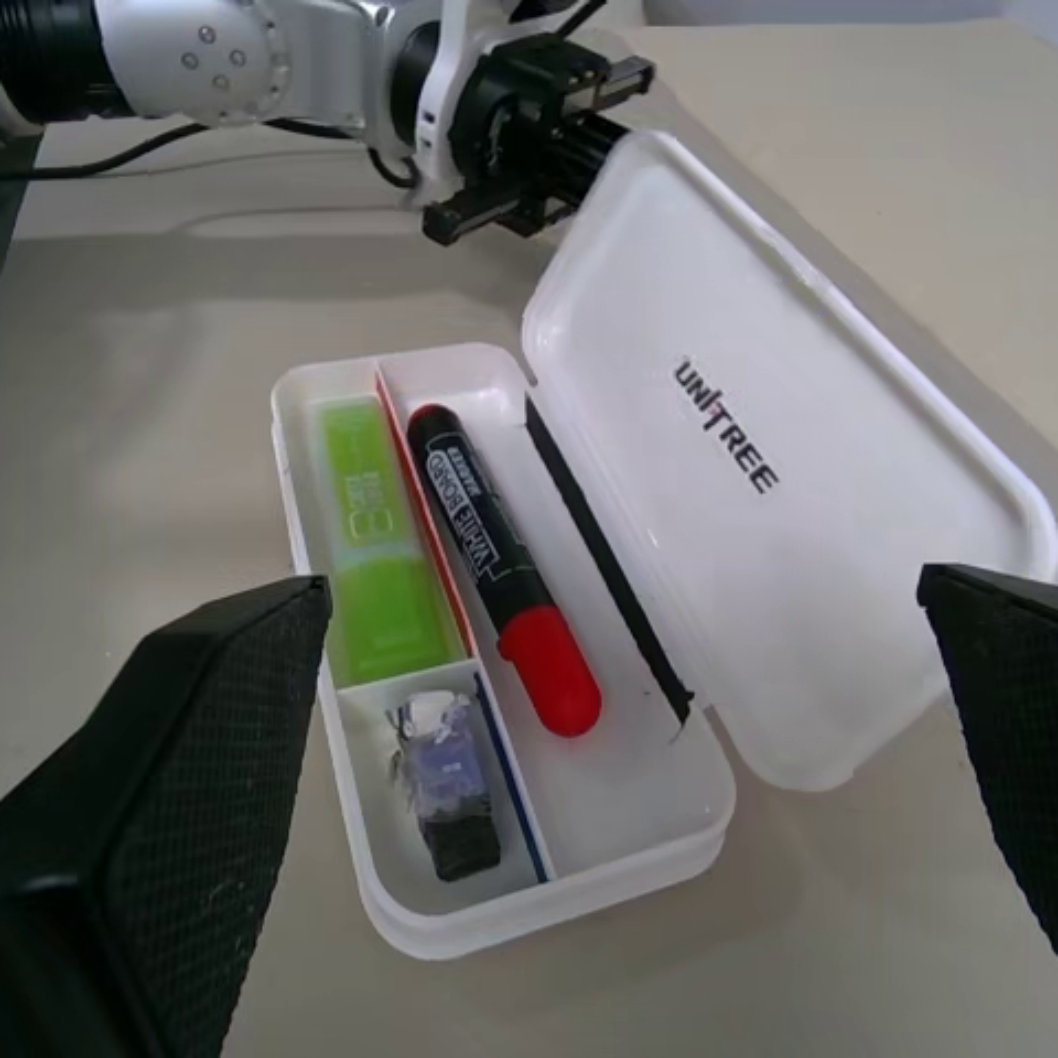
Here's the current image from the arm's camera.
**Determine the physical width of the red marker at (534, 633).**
approximately 0.7 inches

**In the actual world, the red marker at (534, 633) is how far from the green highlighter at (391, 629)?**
approximately 1.5 inches

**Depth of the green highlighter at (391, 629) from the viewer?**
approximately 9.2 inches

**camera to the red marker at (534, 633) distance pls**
approximately 9.3 inches

